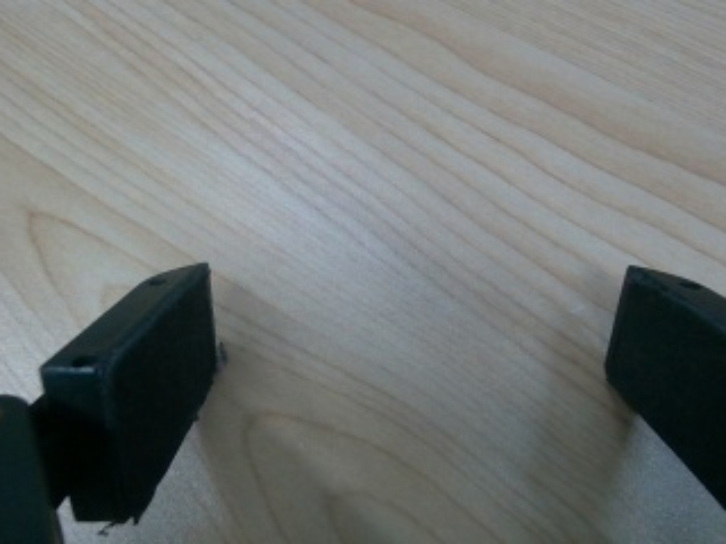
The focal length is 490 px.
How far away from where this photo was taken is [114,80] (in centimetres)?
14.0

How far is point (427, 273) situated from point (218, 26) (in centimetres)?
10.4

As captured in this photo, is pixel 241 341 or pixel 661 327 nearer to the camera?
pixel 661 327

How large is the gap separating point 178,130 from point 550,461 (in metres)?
0.118

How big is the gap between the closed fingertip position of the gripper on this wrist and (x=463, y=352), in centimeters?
1.8

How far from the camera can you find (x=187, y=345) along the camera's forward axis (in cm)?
7.9

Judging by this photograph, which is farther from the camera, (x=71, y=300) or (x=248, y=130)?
(x=248, y=130)

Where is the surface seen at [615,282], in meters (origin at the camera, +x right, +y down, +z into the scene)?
(0.056, 0.002, 0.109)

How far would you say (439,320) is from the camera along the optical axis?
105mm

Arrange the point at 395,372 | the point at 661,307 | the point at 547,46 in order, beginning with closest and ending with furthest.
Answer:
the point at 661,307 → the point at 395,372 → the point at 547,46

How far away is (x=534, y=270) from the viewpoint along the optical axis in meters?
0.111

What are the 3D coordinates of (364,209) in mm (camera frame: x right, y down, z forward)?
(0, -15, 118)

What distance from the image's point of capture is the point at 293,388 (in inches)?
3.88

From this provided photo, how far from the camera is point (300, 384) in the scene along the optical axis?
3.90 inches

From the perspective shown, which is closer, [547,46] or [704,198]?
[704,198]

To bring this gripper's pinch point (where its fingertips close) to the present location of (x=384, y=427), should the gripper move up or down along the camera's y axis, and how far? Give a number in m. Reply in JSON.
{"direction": "down", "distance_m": 0.021}

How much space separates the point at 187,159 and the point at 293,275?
0.045 m

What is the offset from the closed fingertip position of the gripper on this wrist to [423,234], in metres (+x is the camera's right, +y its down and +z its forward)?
(0.005, -0.017, 0.003)

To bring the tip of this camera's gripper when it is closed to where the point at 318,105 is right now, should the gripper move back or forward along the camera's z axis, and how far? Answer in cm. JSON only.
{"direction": "forward", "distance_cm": 2.2}

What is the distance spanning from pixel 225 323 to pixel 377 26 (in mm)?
103

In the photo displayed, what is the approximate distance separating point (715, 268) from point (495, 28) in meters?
0.092

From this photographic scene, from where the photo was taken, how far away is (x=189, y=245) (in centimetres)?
11.4

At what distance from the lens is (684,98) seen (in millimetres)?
135

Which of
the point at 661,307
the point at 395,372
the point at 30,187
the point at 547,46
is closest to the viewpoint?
the point at 661,307

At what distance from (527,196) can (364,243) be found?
0.042m

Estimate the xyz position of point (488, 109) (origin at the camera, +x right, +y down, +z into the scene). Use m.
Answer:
(0.034, -0.044, 0.134)

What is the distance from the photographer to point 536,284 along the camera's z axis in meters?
0.109
